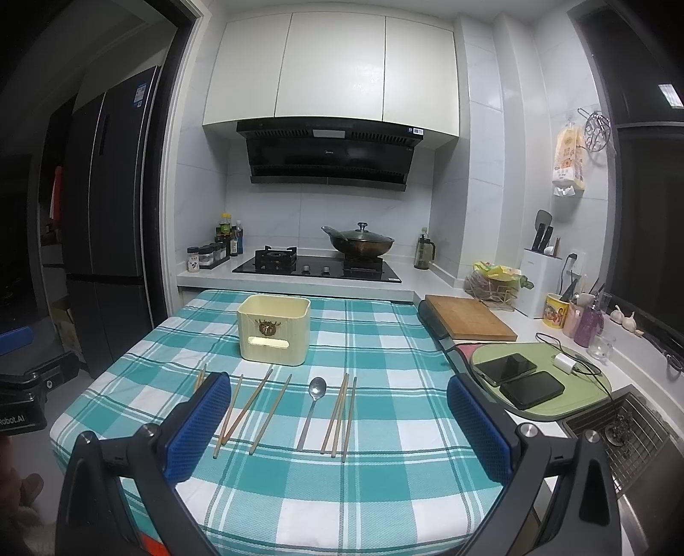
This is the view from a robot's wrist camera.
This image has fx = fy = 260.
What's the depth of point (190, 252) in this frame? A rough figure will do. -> It's roughly 103 cm from the lens.
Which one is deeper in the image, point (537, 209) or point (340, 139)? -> Point (340, 139) lies farther out.
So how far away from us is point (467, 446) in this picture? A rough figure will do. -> Depth: 36 cm.
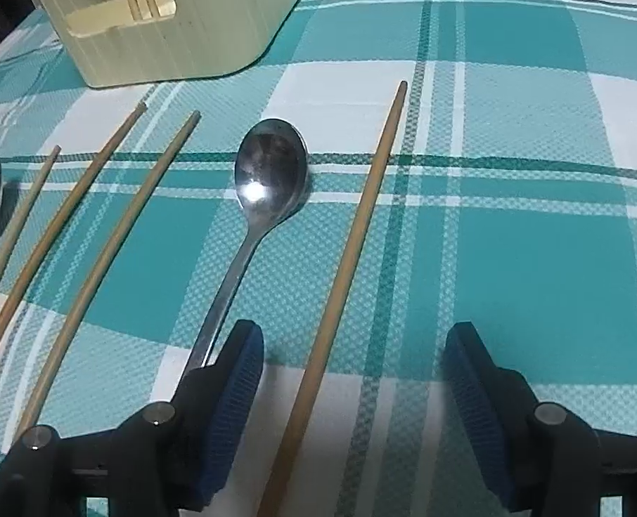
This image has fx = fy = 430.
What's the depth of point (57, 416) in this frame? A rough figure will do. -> It's roughly 15 cm from the lens.
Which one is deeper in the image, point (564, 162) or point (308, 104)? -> Point (308, 104) lies farther out.
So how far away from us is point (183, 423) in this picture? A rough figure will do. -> Depth: 8 cm.
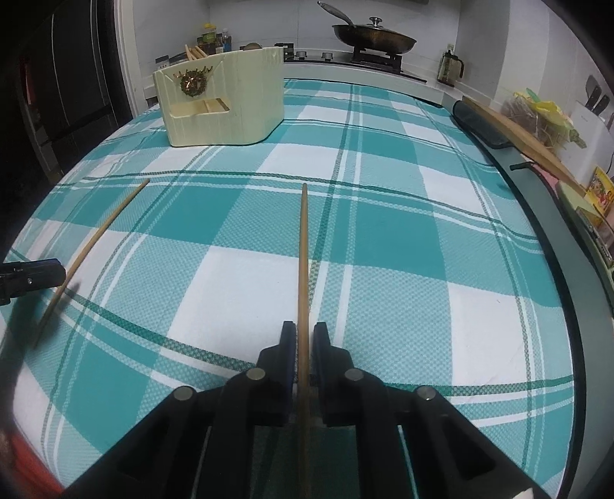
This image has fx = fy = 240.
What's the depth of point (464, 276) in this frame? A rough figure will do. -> It's roughly 15 cm from the lens.
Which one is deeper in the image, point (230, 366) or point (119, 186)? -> Point (119, 186) lies farther out.
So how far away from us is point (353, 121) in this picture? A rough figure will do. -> Depth: 32 cm.
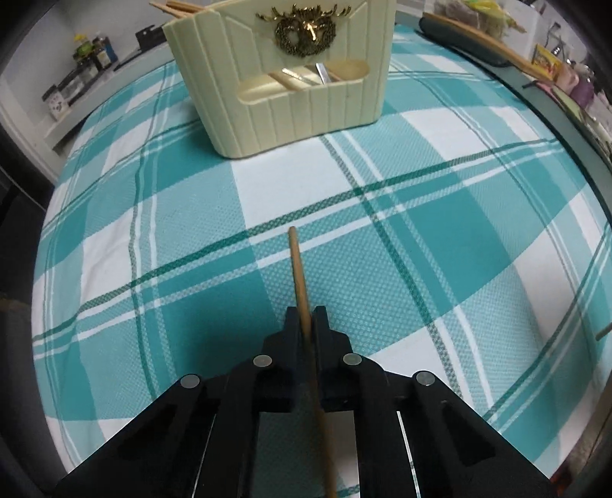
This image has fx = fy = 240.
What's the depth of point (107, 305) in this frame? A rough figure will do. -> It's roughly 13 cm from the lens.
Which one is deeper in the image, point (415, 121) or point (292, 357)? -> Point (415, 121) lies farther out.
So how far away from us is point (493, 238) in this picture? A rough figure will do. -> Depth: 13 cm.
